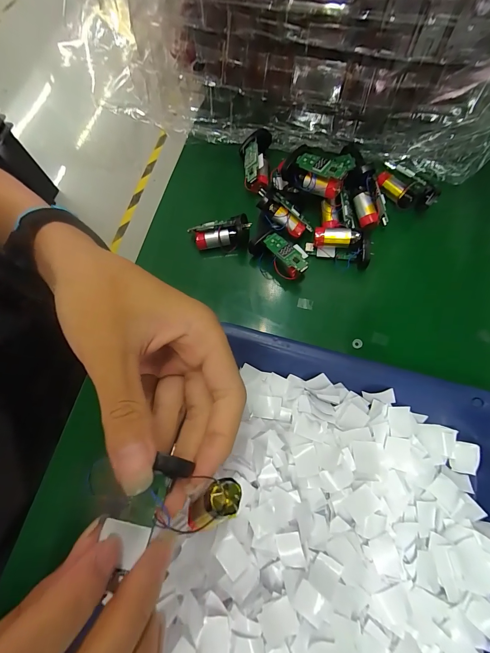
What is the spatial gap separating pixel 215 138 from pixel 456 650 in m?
0.418

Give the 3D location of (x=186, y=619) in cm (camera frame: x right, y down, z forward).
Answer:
(-3.4, 17.3, 17.8)

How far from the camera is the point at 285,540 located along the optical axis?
0.184 m

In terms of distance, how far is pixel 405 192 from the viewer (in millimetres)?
263

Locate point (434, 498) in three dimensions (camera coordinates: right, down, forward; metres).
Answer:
(0.120, 0.109, 0.192)

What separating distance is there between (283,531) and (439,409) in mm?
128

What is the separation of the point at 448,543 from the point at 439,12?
1.027 feet

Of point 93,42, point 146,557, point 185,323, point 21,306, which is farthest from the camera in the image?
point 93,42

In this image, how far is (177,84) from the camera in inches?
11.35

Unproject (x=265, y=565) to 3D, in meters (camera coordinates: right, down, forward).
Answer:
(0.012, 0.147, 0.185)

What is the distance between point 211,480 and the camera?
0.439 ft

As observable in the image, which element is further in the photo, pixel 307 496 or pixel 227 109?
pixel 227 109

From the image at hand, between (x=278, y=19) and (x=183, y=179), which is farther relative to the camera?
(x=183, y=179)

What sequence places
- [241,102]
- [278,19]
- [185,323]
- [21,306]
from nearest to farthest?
[185,323] → [21,306] → [278,19] → [241,102]

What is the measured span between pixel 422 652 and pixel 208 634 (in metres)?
0.120

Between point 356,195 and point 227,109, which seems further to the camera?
point 227,109

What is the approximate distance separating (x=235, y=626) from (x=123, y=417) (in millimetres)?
142

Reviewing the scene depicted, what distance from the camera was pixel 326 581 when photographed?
0.174m

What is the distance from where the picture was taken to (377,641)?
168 mm

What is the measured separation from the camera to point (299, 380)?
0.216 metres

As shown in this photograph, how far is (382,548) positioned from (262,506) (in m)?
0.074

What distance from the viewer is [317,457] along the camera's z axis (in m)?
0.202

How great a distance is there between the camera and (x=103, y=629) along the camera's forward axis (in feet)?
0.322
